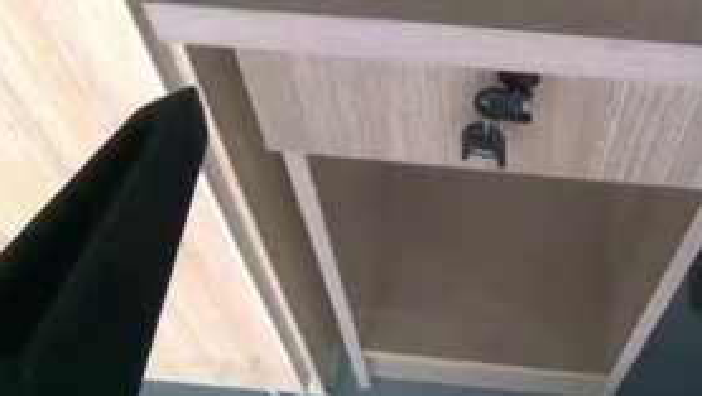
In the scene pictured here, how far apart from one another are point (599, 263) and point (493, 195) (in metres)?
0.145

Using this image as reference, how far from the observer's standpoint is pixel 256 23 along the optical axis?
387 mm

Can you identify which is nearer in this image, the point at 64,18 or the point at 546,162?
the point at 64,18

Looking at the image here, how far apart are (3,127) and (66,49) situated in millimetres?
111

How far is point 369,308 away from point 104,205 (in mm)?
818

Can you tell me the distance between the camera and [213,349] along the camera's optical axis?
868 mm

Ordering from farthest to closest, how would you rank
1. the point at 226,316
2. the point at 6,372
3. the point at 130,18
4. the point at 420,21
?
the point at 226,316 → the point at 130,18 → the point at 420,21 → the point at 6,372

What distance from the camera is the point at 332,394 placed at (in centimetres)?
103.1

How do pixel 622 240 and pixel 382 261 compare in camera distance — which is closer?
pixel 622 240

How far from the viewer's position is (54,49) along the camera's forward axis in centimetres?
44.3

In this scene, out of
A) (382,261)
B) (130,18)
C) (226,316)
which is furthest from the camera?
(382,261)

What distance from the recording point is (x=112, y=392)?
4.09 inches

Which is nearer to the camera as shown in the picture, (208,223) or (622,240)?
(208,223)

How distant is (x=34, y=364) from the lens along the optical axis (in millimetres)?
87

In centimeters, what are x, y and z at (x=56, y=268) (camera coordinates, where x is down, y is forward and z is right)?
(0.8, 9.8, -3.2)

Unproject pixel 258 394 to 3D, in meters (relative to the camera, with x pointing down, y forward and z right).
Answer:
(0.238, 1.043, -0.106)

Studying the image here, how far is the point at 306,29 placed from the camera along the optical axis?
1.262ft

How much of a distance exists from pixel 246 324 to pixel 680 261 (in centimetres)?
39.2

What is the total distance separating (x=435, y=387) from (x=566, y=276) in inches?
8.64

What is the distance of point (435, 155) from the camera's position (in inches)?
19.15

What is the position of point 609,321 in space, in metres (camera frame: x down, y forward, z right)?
(0.133, 0.869, 0.277)

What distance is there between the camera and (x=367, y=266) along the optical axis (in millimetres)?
862

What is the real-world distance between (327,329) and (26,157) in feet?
1.467
